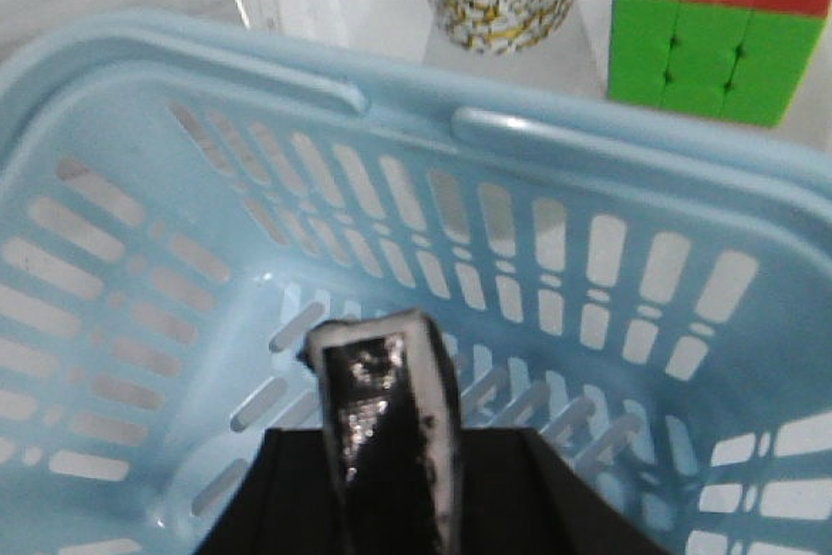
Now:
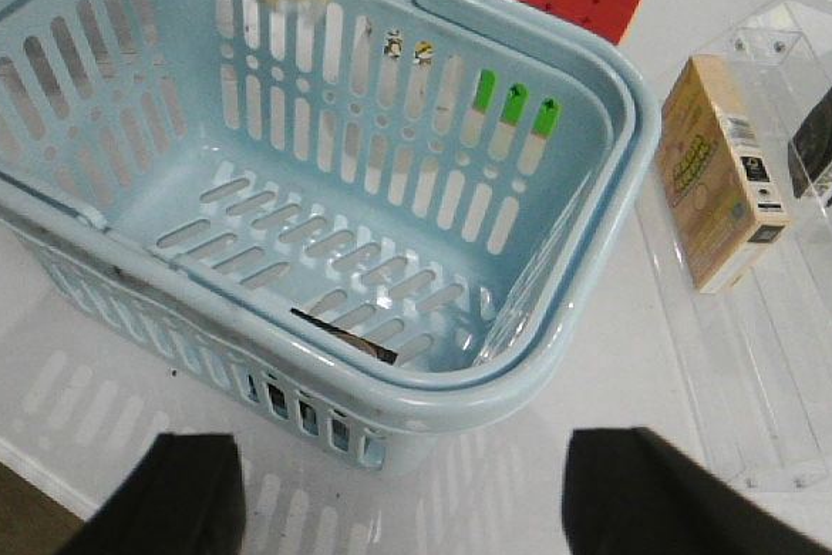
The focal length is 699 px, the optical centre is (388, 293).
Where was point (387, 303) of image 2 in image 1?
hidden
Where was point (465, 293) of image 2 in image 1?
[645, 430]
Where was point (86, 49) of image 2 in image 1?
[42, 293]
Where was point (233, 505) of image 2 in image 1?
on the gripper
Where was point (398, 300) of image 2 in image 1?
hidden
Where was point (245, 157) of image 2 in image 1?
[308, 274]
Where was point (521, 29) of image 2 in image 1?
[659, 165]
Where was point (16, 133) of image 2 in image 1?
out of view
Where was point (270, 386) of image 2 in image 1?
out of view
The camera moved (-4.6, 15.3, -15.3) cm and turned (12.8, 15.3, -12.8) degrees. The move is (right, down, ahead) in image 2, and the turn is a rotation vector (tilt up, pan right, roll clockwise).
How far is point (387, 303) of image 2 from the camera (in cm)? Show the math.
In image 1: hidden, so can't triangulate
Depth: about 46.5 cm
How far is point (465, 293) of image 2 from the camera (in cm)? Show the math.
In image 1: (645, 430)
Lens distortion: small
Corrected for the turn = (645, 430) rotated by (-12.8, -15.3, 12.8) degrees = (406, 625)
Disparity in y = 625 - 293 = 332 px
Pixels from centre = 625 - 293 = 332 px
Depth = (focal length * move down - pixels from centre * move ahead) / disparity = (699 * 15.3 - 332 * (-15.3)) / 332 = (10694.7 - (-5079.6)) / 332 = 15774.3 / 332 = 47.5 cm
